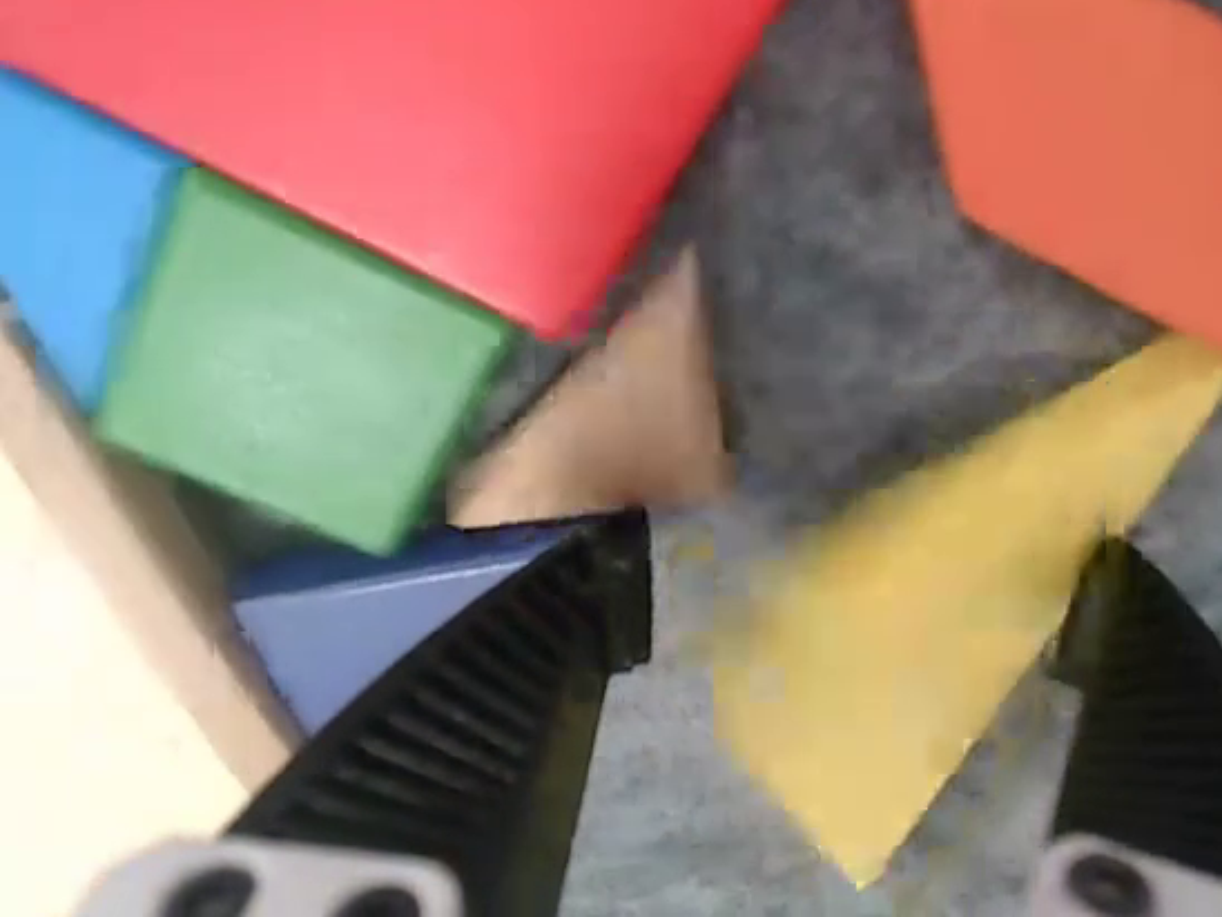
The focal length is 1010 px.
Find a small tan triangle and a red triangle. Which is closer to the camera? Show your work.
Small tan triangle: at (627, 416), depth ≈ 11.9 cm
Red triangle: at (471, 47), depth ≈ 9.8 cm
Comparison: 9.8 < 11.9
Closer to the camera: red triangle
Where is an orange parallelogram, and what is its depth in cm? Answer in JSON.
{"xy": [1138, 123], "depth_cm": 9.6}
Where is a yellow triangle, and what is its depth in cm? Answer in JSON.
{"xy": [915, 616], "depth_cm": 11.9}
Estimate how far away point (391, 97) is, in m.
0.100
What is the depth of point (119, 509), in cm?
11.8
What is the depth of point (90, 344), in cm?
11.0
